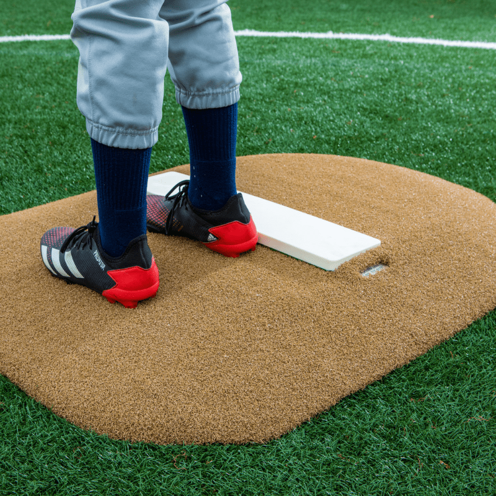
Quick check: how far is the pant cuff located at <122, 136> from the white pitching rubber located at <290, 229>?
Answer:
My estimate is 0.50 meters.
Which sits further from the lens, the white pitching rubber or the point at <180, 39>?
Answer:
Probably the white pitching rubber.
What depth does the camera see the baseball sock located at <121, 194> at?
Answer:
I'd estimate 1.41 meters.
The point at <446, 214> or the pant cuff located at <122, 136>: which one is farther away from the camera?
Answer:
The point at <446, 214> is farther.
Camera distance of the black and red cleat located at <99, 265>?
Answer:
Its depth is about 1.50 meters.
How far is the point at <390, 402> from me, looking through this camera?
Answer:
Depth: 1.31 meters.
